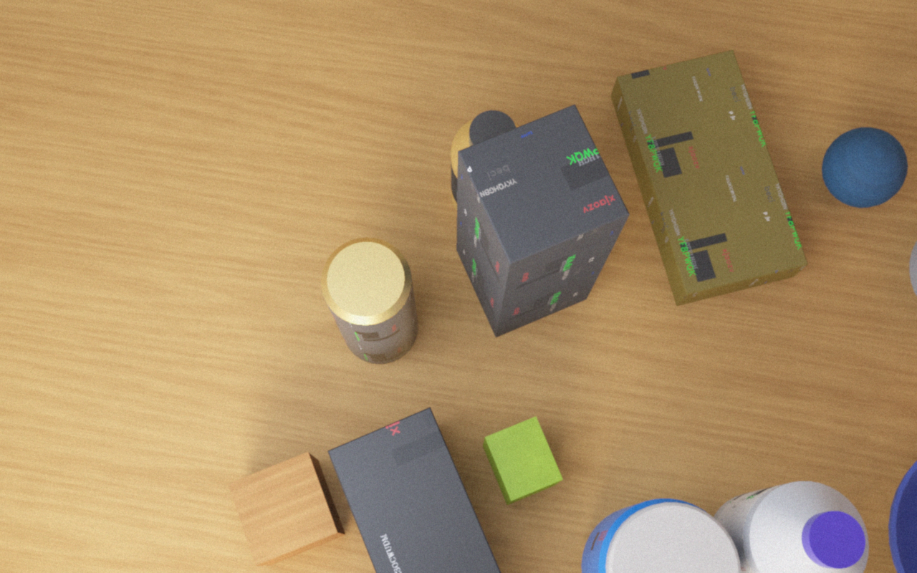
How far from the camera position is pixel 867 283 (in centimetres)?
75.5

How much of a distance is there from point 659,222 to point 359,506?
286 mm

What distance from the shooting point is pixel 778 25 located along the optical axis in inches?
31.75

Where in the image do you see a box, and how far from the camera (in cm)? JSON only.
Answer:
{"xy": [535, 218], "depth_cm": 56.6}

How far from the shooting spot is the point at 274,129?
2.567 feet

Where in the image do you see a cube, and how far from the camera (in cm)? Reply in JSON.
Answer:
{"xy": [286, 509], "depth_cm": 66.0}

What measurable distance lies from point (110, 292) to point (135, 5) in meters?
0.226

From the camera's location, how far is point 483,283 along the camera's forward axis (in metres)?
0.693

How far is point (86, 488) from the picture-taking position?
28.17 inches

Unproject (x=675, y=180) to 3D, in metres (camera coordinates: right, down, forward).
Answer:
(0.151, -0.074, 0.738)

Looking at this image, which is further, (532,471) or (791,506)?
(532,471)

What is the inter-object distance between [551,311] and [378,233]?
137mm

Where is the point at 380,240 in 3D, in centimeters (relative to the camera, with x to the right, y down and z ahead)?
(-4.6, -2.7, 62.4)

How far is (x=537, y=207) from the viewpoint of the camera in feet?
1.861

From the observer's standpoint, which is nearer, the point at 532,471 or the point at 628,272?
the point at 532,471

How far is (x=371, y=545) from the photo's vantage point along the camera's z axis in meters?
0.632

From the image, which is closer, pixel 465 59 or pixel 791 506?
pixel 791 506

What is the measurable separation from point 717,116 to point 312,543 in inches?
15.89

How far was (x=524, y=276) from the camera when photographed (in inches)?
23.70
